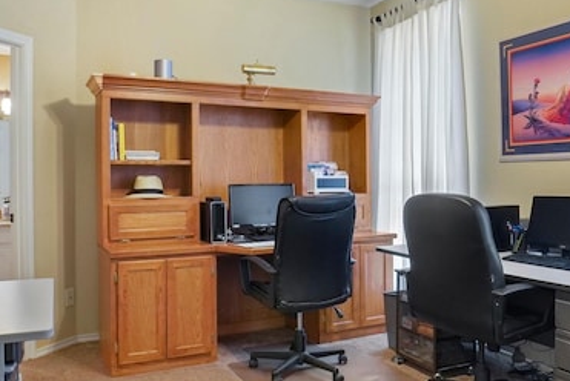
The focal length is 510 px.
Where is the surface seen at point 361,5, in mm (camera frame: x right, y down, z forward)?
(699, -1686, 4665)

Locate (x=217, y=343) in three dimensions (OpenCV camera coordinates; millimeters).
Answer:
(-485, 1096, 3644)

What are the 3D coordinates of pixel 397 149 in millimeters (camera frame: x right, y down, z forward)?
(932, -338, 4249)

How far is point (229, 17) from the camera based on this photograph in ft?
13.7

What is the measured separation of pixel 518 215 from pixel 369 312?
1.32 metres

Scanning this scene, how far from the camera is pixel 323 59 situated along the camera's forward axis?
458 centimetres

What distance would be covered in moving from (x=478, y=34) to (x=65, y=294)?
3.42 m

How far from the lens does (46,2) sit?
3.50 meters

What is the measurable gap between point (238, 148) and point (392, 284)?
1616mm

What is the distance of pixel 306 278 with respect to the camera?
2977mm

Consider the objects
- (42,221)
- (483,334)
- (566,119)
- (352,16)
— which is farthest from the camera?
(352,16)

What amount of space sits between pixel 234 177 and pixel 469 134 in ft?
5.86

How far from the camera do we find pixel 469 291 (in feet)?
7.42

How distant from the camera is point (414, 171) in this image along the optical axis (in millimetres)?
4053

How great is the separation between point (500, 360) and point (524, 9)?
222 cm

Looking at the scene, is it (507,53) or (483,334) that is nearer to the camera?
(483,334)

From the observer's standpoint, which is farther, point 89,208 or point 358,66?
point 358,66

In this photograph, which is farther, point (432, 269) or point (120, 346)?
point (120, 346)

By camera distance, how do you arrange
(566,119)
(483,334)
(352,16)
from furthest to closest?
(352,16) > (566,119) > (483,334)

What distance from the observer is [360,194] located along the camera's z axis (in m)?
4.16

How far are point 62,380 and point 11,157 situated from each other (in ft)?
4.84

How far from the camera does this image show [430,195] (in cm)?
234

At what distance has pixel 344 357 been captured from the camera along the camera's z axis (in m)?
3.28
